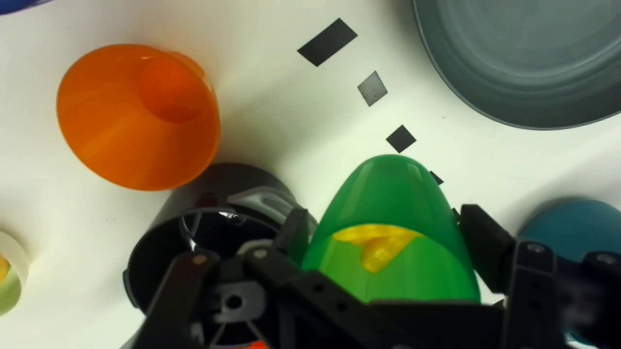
Query: What depth does the camera see the surface at x=367, y=196 at?
Result: About 16.0 cm.
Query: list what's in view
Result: An orange cup, a green cup with something yellow inside, a black container, a dark grey round dish, a teal rounded object, black gripper fingers and a few dark marks on a white surface, plus some partly visible items at the edges.
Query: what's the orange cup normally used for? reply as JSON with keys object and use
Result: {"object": "orange cup", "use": "holding drinks"}
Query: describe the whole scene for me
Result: A black gripper is over a white surface, with a green cup between its fingers. Around it are an orange cup, a dark black container, a grey round dish and a teal object, with a few other items cut off at the edges. A row of dark, angular patches runs across the surface.
Query: Say the depth of the point at x=160, y=242.
Result: About 25.7 cm.
Query: Is the surface at x=105, y=104 nearer to the camera than the green cup at x=388, y=194, or the other way round?
Result: The green cup at x=388, y=194.
